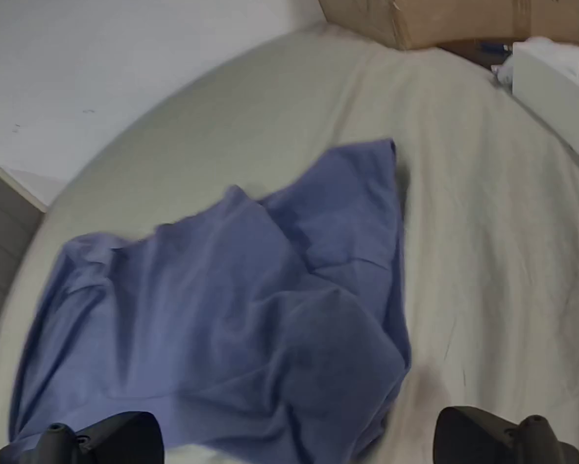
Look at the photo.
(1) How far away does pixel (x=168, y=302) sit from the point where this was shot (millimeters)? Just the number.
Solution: 190
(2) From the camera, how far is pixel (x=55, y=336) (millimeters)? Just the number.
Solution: 284
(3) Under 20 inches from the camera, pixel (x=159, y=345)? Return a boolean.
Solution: True
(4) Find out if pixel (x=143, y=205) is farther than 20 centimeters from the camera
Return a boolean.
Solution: True
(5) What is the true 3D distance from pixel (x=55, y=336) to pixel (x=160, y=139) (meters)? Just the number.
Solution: 0.441
